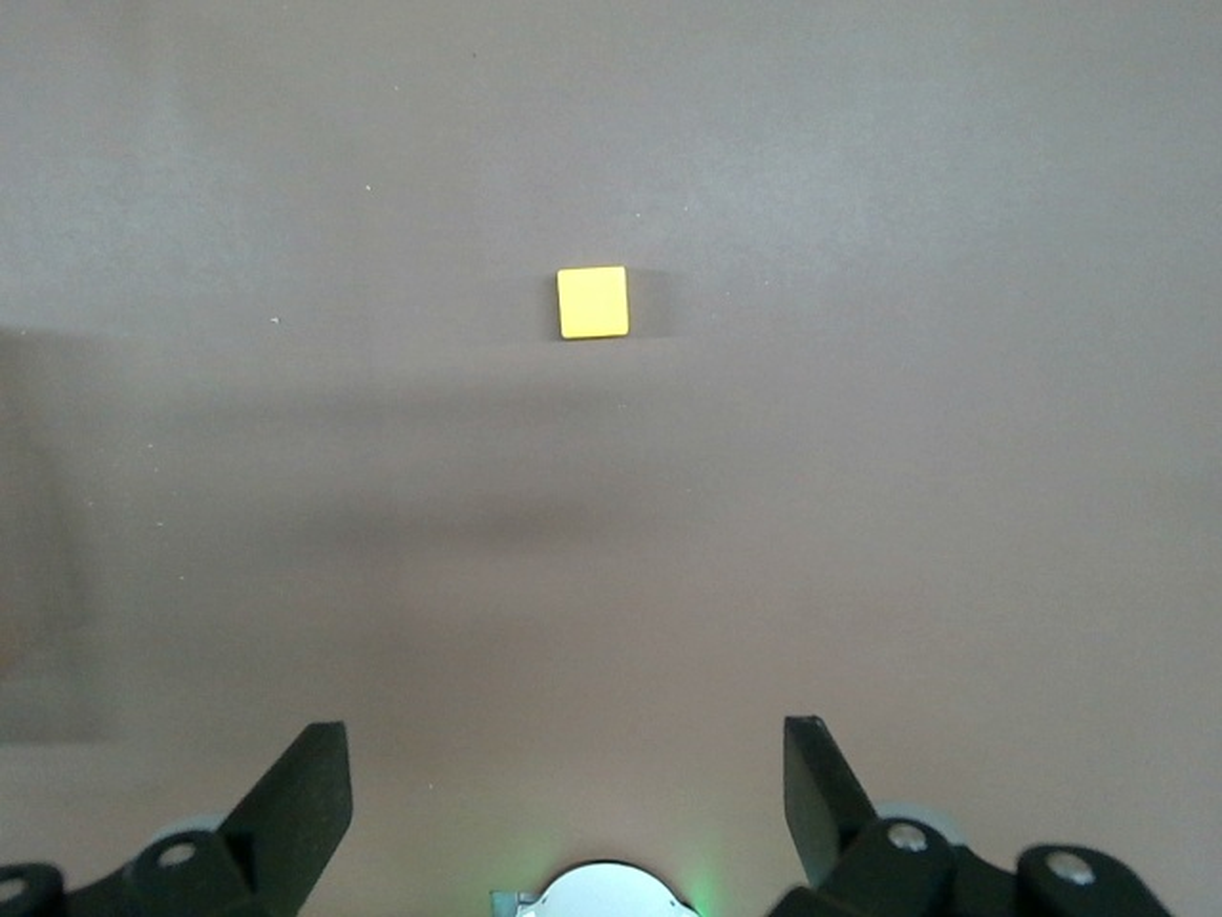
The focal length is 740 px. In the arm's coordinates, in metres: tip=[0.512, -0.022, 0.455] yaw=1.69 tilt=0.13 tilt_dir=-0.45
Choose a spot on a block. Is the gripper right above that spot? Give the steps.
Block: pixel (594, 304)
Going straight down, the gripper lands at: (635, 409)
Offset right in the picture: about -0.029 m
Offset up in the picture: about 0.086 m
Picture right, in the arm's axes = (cos(yaw), sin(yaw)) = (cos(1.69), sin(1.69)) = (-0.119, 0.993)
Picture up, in the arm's axes = (-sin(yaw), cos(yaw)) = (-0.993, -0.119)
Move = offset right * picture right + offset up * picture up = -0.029 * (-0.119, 0.993) + 0.086 * (-0.993, -0.119) = (-0.082, -0.039) m
Goal = tip + move = (0.512, -0.022) + (-0.082, -0.039) = (0.430, -0.061) m
Length of the move = sqrt((-0.082)^2 + (-0.039)^2) = 0.091 m
Lined up (within 0.02 m)? 0.091 >= 0.02, so no
